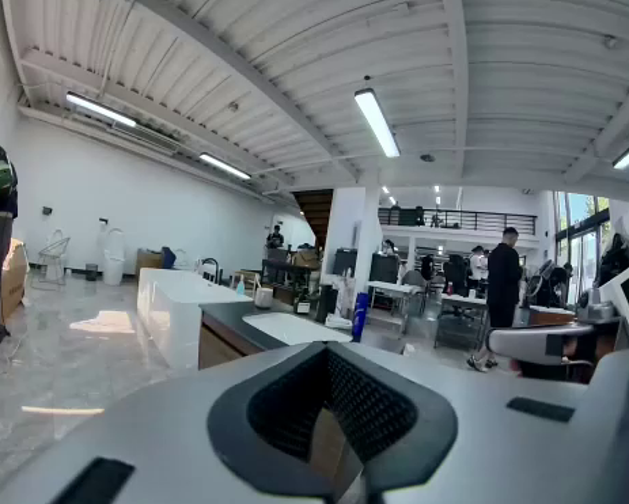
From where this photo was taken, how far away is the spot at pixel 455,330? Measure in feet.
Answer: Maybe 9.4 feet.
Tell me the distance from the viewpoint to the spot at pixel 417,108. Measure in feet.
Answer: 6.2 feet.
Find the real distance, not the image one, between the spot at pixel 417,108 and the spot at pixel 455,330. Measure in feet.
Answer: Straight line: 11.0 feet.
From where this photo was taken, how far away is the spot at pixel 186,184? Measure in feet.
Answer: About 13.9 feet.
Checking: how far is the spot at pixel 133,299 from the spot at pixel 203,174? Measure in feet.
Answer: It comes to 10.1 feet.
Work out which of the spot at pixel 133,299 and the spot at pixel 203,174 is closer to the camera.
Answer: I'd say the spot at pixel 133,299.
